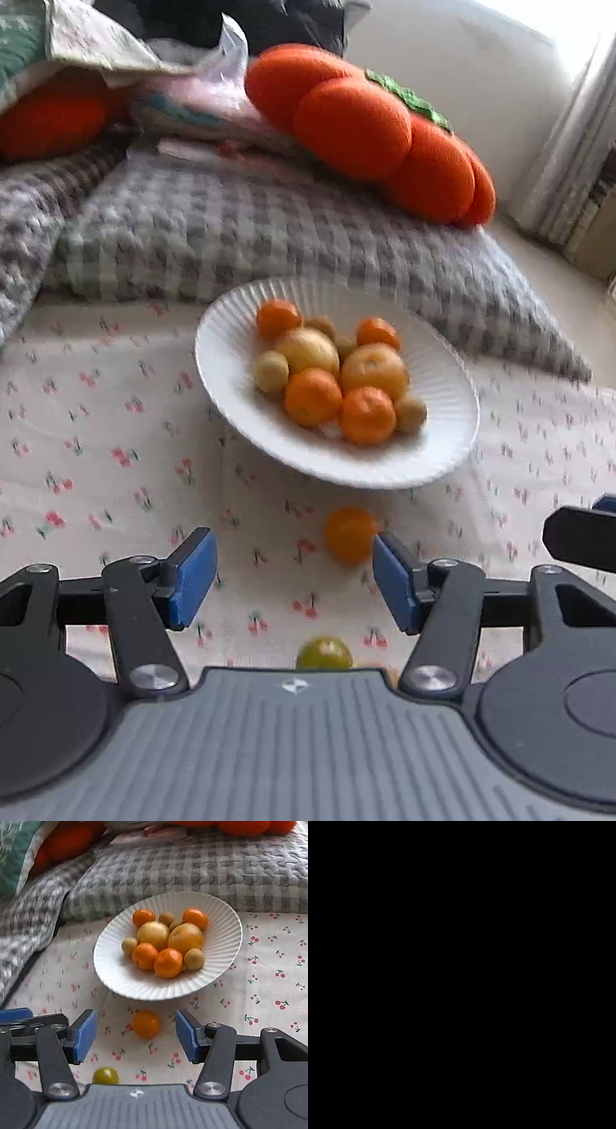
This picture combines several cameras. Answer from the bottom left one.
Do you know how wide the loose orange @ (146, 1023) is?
Approximately 0.038m.
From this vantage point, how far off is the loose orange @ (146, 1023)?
Approximately 0.288m.
